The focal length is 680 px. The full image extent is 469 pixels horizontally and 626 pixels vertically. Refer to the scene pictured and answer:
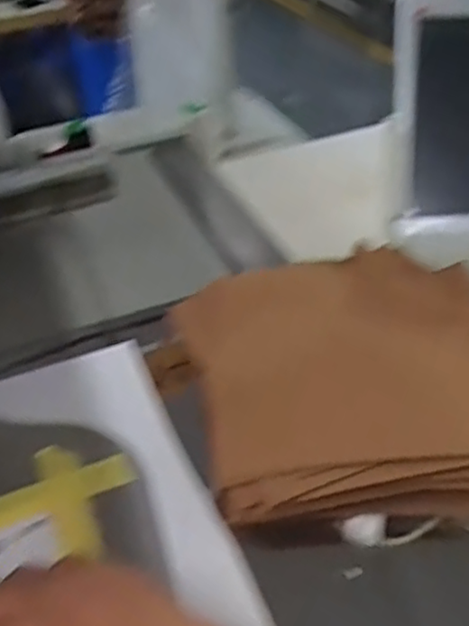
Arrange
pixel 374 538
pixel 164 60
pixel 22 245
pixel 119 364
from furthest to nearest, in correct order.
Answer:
pixel 164 60, pixel 22 245, pixel 119 364, pixel 374 538

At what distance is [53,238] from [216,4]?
53.1cm

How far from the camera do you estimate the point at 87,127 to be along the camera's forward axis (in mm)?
934

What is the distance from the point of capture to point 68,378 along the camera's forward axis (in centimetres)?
52.4

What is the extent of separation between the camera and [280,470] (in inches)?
17.31

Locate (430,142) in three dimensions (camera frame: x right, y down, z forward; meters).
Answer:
(0.180, -0.157, 0.621)

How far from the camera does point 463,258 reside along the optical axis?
619mm

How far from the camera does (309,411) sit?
0.474 meters

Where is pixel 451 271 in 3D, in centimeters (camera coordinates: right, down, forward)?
(19.3, -3.7, 60.8)

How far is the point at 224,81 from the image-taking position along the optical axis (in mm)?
1080

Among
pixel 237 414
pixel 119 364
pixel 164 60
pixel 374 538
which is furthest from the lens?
pixel 164 60

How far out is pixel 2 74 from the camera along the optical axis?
2.001m

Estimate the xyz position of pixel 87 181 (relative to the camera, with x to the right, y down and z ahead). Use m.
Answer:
(-0.147, -0.131, 0.678)

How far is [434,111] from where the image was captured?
612 mm

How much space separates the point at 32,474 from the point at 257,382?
16.7 centimetres

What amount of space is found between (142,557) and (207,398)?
0.116 metres

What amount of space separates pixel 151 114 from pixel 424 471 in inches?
31.03

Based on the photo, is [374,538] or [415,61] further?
[415,61]

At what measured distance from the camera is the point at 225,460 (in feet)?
1.441

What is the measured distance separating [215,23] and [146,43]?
0.377ft

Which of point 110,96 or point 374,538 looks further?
point 110,96

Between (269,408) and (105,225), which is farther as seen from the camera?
(105,225)

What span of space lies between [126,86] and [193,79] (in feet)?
0.355
